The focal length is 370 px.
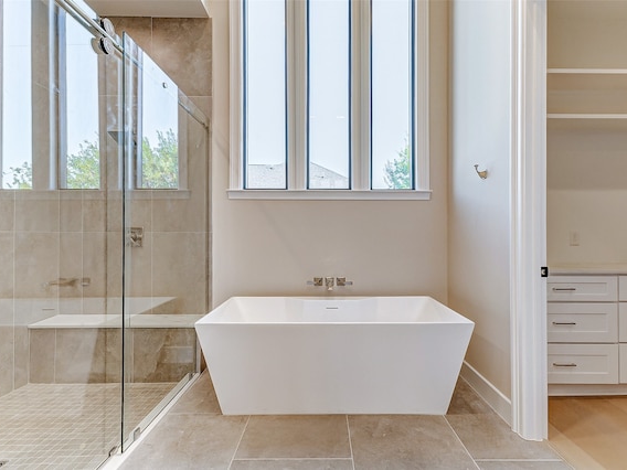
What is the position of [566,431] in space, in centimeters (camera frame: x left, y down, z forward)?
(-136, 106, 197)

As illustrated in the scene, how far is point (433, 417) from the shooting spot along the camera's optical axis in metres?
2.12

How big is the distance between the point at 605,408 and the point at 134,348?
9.24 ft

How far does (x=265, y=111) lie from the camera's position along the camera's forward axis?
307 centimetres

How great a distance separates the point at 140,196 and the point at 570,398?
298 cm

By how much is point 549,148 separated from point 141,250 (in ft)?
9.59

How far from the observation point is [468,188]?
102 inches

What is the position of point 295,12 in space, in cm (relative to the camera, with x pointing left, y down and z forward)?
(15, -181, 300)

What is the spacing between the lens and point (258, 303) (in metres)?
2.75

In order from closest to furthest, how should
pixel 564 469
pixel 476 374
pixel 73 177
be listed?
pixel 564 469 → pixel 73 177 → pixel 476 374

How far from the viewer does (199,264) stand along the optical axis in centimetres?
286

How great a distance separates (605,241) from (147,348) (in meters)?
3.27

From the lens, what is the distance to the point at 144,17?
288cm

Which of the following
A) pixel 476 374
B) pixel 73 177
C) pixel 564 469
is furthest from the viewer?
pixel 476 374

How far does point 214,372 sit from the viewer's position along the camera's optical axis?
207 centimetres

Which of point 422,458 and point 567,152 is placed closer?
point 422,458

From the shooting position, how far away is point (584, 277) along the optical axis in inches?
91.9

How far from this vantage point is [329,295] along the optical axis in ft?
9.76

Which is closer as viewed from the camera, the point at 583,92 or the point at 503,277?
the point at 503,277

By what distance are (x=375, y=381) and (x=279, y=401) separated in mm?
566

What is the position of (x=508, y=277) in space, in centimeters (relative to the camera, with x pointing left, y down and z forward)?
(-107, 23, 202)

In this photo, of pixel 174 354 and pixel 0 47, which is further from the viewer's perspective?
pixel 174 354

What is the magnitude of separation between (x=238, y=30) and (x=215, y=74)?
40cm
